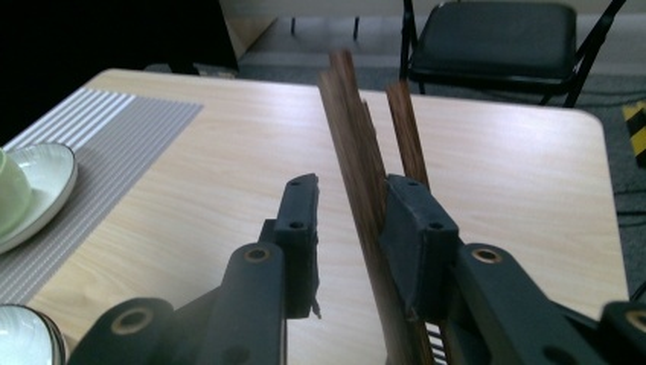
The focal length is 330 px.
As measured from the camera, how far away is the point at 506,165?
33.0 centimetres

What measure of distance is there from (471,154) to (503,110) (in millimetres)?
81

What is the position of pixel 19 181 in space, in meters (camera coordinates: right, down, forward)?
(-0.341, -0.001, 0.370)

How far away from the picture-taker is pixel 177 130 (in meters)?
0.469

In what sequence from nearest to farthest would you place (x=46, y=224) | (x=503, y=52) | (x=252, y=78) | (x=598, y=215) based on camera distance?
(x=598, y=215) → (x=46, y=224) → (x=503, y=52) → (x=252, y=78)

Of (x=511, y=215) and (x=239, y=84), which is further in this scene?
(x=239, y=84)

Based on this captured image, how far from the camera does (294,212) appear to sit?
84 millimetres

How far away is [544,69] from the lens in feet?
2.482

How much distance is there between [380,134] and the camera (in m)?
0.390

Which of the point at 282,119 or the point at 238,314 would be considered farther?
the point at 282,119

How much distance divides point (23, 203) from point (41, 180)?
65 millimetres

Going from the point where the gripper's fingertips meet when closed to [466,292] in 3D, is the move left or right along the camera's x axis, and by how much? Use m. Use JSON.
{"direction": "right", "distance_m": 0.020}

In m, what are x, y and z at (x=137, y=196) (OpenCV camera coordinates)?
(-0.221, 0.018, 0.396)

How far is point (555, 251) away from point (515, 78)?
2.159ft

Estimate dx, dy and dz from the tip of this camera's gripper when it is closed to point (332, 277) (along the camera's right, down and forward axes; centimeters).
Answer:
(0.1, 7.5, 17.5)

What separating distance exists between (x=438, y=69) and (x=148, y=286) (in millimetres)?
811

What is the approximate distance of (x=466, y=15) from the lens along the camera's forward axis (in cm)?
95.0

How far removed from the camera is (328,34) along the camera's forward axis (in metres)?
1.938

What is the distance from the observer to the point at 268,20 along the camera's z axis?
212.0cm

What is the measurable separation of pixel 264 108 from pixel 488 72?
0.618m

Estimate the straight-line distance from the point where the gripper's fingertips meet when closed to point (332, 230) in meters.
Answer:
0.209

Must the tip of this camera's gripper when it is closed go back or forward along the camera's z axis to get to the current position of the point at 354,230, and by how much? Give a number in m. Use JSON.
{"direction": "forward", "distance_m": 0.202}

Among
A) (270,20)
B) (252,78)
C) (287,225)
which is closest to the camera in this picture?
(287,225)

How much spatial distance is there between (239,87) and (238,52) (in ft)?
5.135

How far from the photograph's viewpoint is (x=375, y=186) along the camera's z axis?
0.319ft

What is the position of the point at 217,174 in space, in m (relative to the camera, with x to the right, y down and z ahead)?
(-0.126, -0.010, 0.397)

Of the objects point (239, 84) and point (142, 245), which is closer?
point (142, 245)
